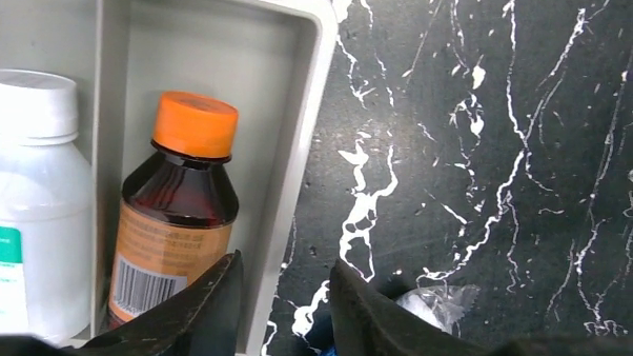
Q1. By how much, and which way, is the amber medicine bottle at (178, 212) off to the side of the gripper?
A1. Left by 37 millimeters.

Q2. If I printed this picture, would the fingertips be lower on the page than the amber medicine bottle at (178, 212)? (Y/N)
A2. Y.

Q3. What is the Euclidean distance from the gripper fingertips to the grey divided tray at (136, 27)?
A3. 104 millimeters.

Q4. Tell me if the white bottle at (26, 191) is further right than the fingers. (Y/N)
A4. N.

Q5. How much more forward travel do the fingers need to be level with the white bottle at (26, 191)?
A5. 13 millimeters.

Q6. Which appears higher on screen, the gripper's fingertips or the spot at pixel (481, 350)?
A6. The gripper's fingertips.

